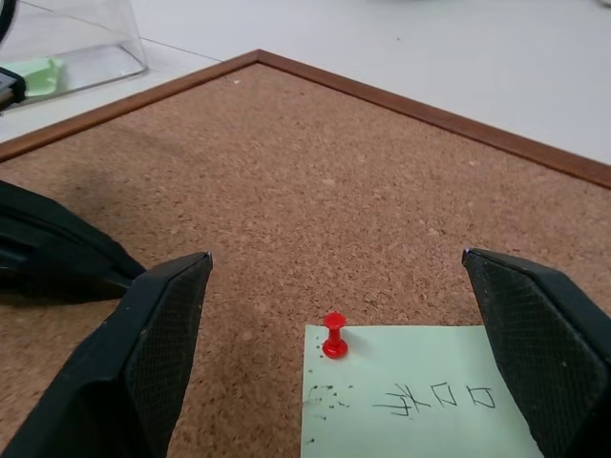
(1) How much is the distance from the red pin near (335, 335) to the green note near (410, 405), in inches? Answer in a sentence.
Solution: My estimate is 1.1 inches.
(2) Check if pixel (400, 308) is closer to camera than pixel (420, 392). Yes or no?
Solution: no
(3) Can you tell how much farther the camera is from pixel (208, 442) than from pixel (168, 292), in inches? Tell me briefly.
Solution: Close to 0.9 inches.
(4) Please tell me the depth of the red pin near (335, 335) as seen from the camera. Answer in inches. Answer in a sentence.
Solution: It's roughly 4.4 inches from the lens.
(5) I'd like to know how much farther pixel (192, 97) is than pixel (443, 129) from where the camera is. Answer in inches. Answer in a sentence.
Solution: Pixel (192, 97) is farther by 1.5 inches.
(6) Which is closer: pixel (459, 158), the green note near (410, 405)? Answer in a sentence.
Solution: The green note near (410, 405) is nearer.
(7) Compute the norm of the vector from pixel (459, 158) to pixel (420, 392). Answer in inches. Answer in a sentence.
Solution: They're about 5.0 inches apart.
